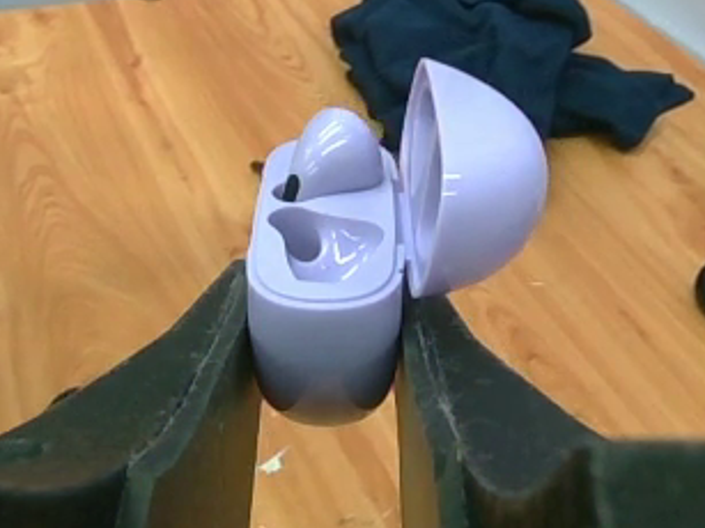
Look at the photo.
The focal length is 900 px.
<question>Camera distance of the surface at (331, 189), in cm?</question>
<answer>roughly 12.7 cm</answer>
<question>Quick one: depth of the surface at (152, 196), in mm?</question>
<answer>roughly 545 mm</answer>
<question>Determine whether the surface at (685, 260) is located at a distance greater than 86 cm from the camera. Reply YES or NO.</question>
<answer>NO</answer>
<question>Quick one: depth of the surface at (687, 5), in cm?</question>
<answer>roughly 77.6 cm</answer>
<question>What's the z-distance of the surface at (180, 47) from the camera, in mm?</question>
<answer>roughly 684 mm</answer>
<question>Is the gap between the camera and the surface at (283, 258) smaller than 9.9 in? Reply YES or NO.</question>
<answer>YES</answer>
